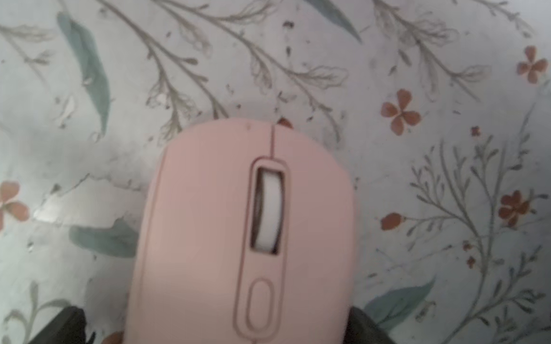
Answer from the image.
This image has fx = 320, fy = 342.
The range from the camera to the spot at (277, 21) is 104 mm.
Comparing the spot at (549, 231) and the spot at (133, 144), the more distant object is the spot at (549, 231).
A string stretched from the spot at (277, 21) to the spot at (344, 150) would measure 47 mm.
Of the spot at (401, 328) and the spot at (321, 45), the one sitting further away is the spot at (401, 328).
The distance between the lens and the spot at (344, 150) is 118 mm.
